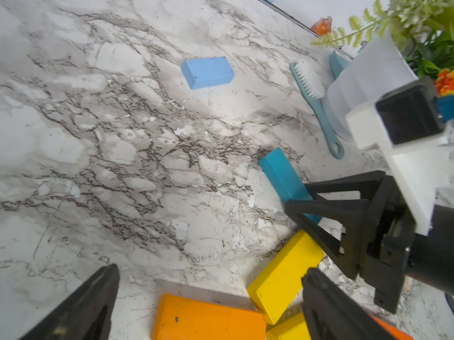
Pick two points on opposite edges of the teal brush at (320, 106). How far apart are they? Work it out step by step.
Real size ≈ 15.6 cm
Edge pixels: (298, 61), (344, 155)
Size in pixels = √((344 - 298)² + (155 - 61)²) = 105 px
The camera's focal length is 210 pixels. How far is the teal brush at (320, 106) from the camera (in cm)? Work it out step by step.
Distance = focal length · real size / size in pixels = 210 · 15.6 / 105 = 31.2 cm
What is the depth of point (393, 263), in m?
0.136
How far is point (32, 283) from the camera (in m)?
0.133
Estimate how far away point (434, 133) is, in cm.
11.4
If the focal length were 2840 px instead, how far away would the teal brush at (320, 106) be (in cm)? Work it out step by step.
Distance = focal length · real size / size in pixels = 2840 · 15.6 / 105 = 421.9 cm
